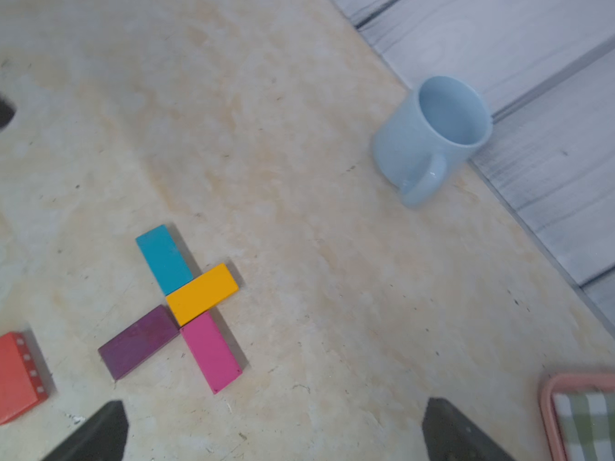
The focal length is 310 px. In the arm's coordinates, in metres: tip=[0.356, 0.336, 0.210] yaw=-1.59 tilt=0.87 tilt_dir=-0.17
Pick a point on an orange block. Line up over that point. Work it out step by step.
Orange block: at (216, 284)
Going straight down, the gripper lands at: (241, 375)
Error right in the picture ≈ -0.027 m
Error up in the picture ≈ 0.070 m
Picture right, in the arm's axes = (cos(yaw), sin(yaw)) = (cos(-1.59), sin(-1.59)) = (-0.019, -1.000)
Picture up, in the arm's axes = (-sin(yaw), cos(yaw)) = (1.000, -0.019)
Move = error right × picture right + error up × picture up = -0.027 × (-0.019, -1.000) + 0.070 × (1.000, -0.019) = (0.071, 0.026) m
Goal = tip + move = (0.356, 0.336) + (0.071, 0.026) = (0.427, 0.362) m
Length of the move = √(0.071² + 0.026²) = 0.076 m
Lined up before moving (within 0.02 m)? 0.076 ≥ 0.02, so no
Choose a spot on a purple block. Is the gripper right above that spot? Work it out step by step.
Purple block: at (151, 332)
Going straight down, the gripper lands at: (241, 375)
Error right in the picture ≈ -0.078 m
Error up in the picture ≈ 0.031 m
Picture right, in the arm's axes = (cos(yaw), sin(yaw)) = (cos(-1.59), sin(-1.59)) = (-0.019, -1.000)
Picture up, in the arm's axes = (-sin(yaw), cos(yaw)) = (1.000, -0.019)
Move = error right × picture right + error up × picture up = -0.078 × (-0.019, -1.000) + 0.031 × (1.000, -0.019) = (0.032, 0.077) m
Goal = tip + move = (0.356, 0.336) + (0.032, 0.077) = (0.388, 0.413) m
Length of the move = √(0.032² + 0.077²) = 0.083 m
Lined up (within 0.02 m)? 0.083 ≥ 0.02, so no
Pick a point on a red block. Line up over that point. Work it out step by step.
Red block: at (5, 360)
Going straight down, the gripper lands at: (241, 375)
Error right in the picture ≈ -0.181 m
Error up in the picture ≈ 0.009 m
Picture right, in the arm's axes = (cos(yaw), sin(yaw)) = (cos(-1.59), sin(-1.59)) = (-0.019, -1.000)
Picture up, in the arm's axes = (-sin(yaw), cos(yaw)) = (1.000, -0.019)
Move = error right × picture right + error up × picture up = -0.181 × (-0.019, -1.000) + 0.009 × (1.000, -0.019) = (0.012, 0.181) m
Goal = tip + move = (0.356, 0.336) + (0.012, 0.181) = (0.368, 0.517) m
Length of the move = √(0.012² + 0.181²) = 0.181 m
Lined up before moving (within 0.02 m)? 0.181 ≥ 0.02, so no
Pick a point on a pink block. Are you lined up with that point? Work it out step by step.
Pink block: at (203, 337)
Going straight down, the gripper lands at: (241, 375)
Error right in the picture ≈ -0.035 m
Error up in the picture ≈ 0.027 m
Picture right, in the arm's axes = (cos(yaw), sin(yaw)) = (cos(-1.59), sin(-1.59)) = (-0.019, -1.000)
Picture up, in the arm's axes = (-sin(yaw), cos(yaw)) = (1.000, -0.019)
Move = error right × picture right + error up × picture up = -0.035 × (-0.019, -1.000) + 0.027 × (1.000, -0.019) = (0.028, 0.034) m
Goal = tip + move = (0.356, 0.336) + (0.028, 0.034) = (0.384, 0.370) m
Length of the move = √(0.028² + 0.034²) = 0.044 m
Lined up (within 0.02 m)? 0.044 ≥ 0.02, so no
